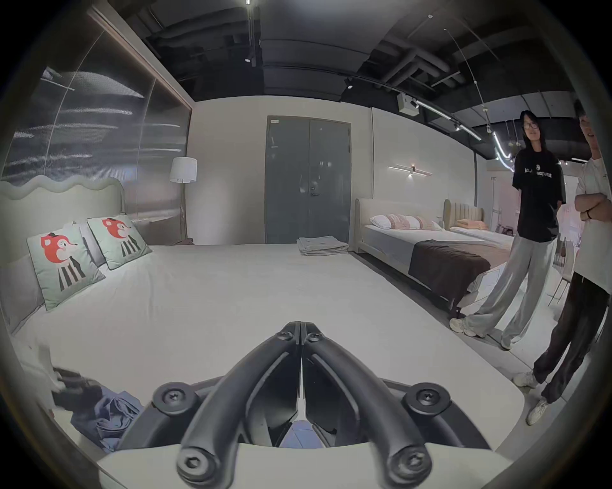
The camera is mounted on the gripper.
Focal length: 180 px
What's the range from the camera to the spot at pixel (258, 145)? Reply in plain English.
Approximately 255cm.
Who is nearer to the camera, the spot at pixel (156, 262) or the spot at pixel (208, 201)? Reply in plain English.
The spot at pixel (156, 262) is closer.
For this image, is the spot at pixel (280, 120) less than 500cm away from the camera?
Yes
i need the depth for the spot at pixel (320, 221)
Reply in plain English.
Roughly 300cm.
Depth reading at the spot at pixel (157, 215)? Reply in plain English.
Somewhere near 177cm.
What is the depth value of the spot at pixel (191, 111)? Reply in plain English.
216cm, roughly.
